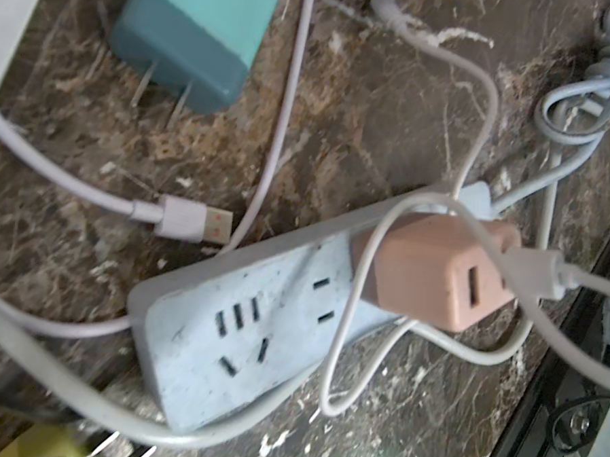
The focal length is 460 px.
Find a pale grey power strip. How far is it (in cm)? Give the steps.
Location: (236, 322)
Edge pixels: (255, 244), (299, 373)
Apparent size = sqrt((299 - 255)**2 + (373 - 244)**2) = 136 px
Physical size ~ 4.7 cm
Distance = focal length * physical size / apparent size = 460 * 4.7 / 136 = 15.9 cm
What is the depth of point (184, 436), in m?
0.14
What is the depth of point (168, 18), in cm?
13.8
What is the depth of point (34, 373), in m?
0.13
